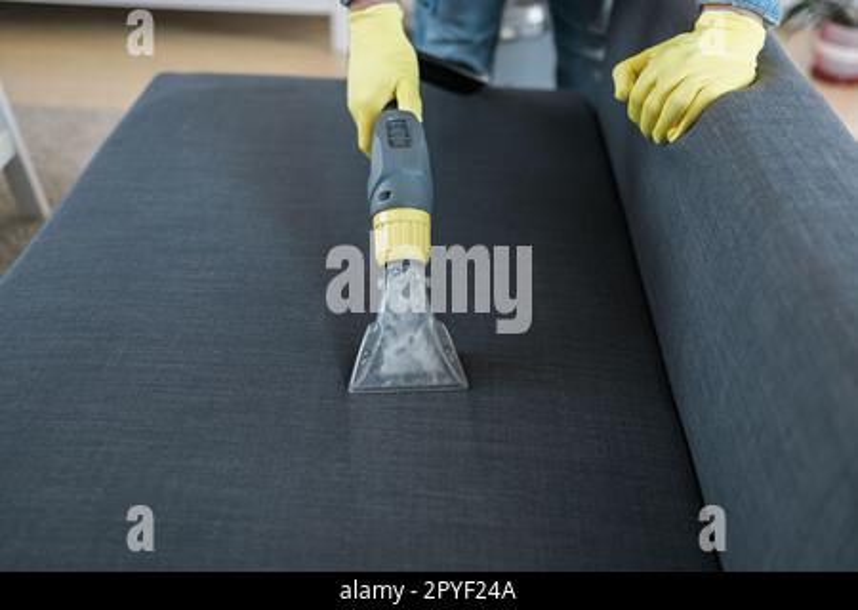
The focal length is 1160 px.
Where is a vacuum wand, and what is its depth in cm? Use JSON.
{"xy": [403, 260], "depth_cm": 98.2}
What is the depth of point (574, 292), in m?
1.082
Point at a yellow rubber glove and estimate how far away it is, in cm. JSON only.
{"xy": [689, 73], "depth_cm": 99.9}
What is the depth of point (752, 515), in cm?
85.0
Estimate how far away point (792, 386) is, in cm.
82.1
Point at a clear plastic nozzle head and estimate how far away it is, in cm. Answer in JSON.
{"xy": [407, 340], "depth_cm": 99.9}
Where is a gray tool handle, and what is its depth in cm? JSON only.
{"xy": [399, 164], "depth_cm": 99.5}
